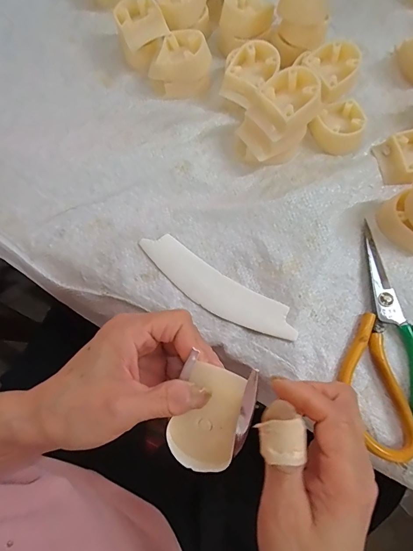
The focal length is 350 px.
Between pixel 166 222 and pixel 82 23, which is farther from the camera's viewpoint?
pixel 82 23

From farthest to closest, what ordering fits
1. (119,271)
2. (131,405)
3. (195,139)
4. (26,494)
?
(195,139) → (119,271) → (26,494) → (131,405)

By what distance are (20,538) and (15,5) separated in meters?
0.546

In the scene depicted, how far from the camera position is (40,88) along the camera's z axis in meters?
0.389

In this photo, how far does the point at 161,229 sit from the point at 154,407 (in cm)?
17.7

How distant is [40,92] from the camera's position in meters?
0.388

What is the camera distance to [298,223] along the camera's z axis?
0.320 meters

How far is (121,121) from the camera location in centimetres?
36.7

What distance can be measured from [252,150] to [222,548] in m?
0.400

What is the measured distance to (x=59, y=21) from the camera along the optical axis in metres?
0.421

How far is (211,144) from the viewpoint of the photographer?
35.3 cm

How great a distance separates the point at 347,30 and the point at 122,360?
1.474 ft

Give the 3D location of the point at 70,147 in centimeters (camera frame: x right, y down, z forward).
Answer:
(-13.4, -12.6, 34.4)

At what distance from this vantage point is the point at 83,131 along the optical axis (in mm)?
356

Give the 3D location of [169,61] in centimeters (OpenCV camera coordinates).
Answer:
(-3.8, -21.4, 34.9)

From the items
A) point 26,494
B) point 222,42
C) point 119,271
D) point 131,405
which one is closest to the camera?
point 131,405

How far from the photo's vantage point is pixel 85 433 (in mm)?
186

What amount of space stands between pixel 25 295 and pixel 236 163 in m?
0.920

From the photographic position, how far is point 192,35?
0.355 meters

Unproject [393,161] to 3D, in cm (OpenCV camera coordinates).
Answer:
(18.1, -11.0, 33.8)

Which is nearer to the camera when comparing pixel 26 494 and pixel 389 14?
pixel 26 494

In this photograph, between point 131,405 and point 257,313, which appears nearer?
point 131,405

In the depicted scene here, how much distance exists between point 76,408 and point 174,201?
210mm
